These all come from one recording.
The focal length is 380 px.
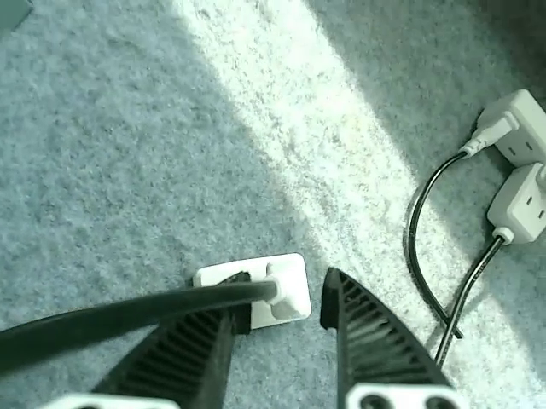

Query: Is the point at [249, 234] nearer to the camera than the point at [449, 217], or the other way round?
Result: The nearer to the camera, of the point at [449, 217] and the point at [249, 234], is the point at [249, 234].
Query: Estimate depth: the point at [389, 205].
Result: Measured from the camera, the point at [389, 205] is 22.4 centimeters away.
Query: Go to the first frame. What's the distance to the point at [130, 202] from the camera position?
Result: The distance from the camera to the point at [130, 202] comes out to 17.4 centimeters.
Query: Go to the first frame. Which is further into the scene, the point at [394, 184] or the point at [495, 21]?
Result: Measured from the camera, the farther of the point at [394, 184] and the point at [495, 21] is the point at [495, 21].
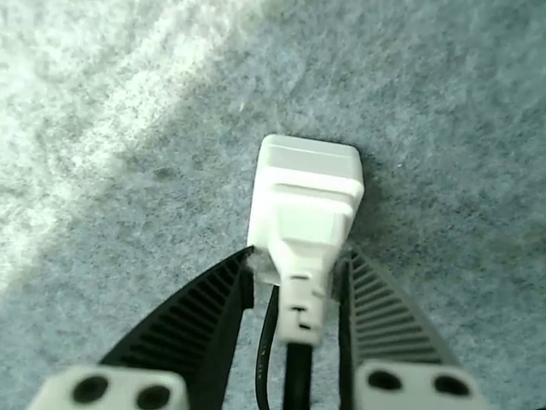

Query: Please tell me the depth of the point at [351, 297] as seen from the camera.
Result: The point at [351, 297] is at a depth of 10.1 centimeters.
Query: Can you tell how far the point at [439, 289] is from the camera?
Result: The depth of the point at [439, 289] is 16.4 centimeters.
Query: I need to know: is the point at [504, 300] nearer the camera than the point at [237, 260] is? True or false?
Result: false
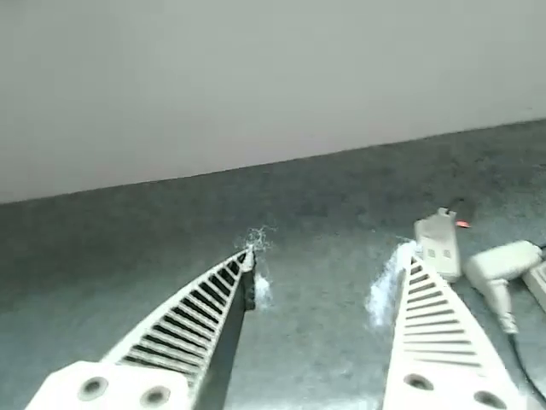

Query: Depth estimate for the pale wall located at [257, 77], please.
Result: From the viewpoint of this photo, the pale wall located at [257, 77] is 32.3 centimeters away.
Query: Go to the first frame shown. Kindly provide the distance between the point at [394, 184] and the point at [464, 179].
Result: Going straight from the point at [394, 184] to the point at [464, 179] covers 5.5 centimeters.
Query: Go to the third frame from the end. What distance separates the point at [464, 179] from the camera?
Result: The point at [464, 179] is at a depth of 25.0 centimeters.
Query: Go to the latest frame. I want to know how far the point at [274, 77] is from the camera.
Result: Seen from the camera, the point at [274, 77] lies at a depth of 32.4 centimeters.
